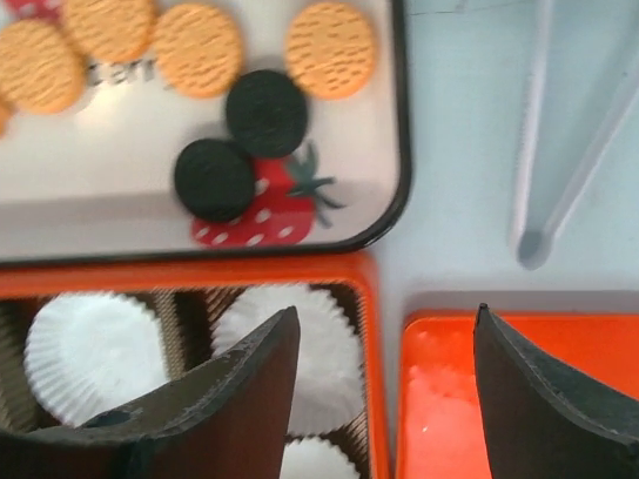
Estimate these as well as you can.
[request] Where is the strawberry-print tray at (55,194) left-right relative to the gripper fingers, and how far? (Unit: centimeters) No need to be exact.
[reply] left: 19 centimeters
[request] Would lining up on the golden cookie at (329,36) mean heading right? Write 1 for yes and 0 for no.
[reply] 0
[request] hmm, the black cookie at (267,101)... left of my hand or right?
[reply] left
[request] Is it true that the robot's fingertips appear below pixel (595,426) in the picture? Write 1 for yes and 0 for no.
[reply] 0
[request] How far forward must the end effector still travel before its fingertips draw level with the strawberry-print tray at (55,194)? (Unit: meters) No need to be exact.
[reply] 0.13 meters
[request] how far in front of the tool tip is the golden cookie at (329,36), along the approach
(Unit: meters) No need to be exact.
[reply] 0.17 meters
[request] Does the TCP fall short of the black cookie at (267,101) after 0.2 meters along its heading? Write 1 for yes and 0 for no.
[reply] 0
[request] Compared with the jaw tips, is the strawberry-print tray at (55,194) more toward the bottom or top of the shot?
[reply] top
